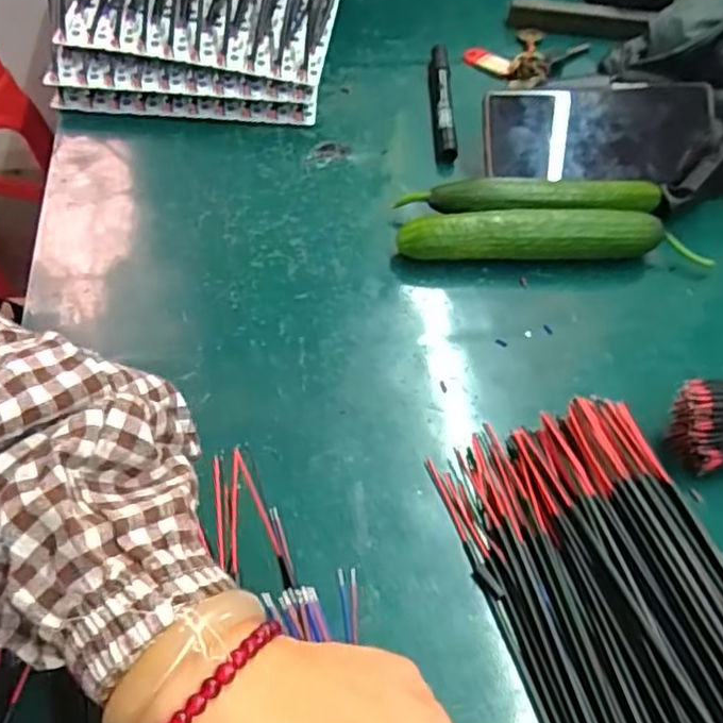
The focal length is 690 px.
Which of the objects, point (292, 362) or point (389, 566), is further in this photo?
point (292, 362)

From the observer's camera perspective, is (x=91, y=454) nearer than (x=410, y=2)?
Yes

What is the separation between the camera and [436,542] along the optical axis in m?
0.34

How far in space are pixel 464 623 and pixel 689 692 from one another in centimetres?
9.6

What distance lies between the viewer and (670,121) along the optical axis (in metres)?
0.51

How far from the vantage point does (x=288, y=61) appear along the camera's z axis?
0.53 metres

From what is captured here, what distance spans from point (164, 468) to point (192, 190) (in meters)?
0.27

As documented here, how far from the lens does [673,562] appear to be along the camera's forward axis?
0.32 metres

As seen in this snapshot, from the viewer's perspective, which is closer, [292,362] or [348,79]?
[292,362]

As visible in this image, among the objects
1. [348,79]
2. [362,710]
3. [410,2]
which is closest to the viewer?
[362,710]

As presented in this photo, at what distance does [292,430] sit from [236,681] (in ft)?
0.59

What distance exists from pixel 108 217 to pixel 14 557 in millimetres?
298

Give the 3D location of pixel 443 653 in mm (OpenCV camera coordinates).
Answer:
(37, 132, 308)

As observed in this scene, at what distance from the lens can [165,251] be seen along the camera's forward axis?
446mm

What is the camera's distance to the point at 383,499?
0.35m

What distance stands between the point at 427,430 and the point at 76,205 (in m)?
0.28

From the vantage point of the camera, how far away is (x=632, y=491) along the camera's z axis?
337 millimetres

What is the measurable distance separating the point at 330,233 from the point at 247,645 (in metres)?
0.31

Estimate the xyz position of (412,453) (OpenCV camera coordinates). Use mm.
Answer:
(27, 49, 369)

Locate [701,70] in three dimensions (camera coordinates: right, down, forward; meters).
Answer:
(0.241, -0.206, 0.508)

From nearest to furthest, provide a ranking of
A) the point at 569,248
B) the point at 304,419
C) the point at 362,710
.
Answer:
the point at 362,710, the point at 304,419, the point at 569,248

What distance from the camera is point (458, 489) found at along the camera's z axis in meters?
0.36

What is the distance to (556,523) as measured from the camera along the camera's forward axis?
1.112 ft
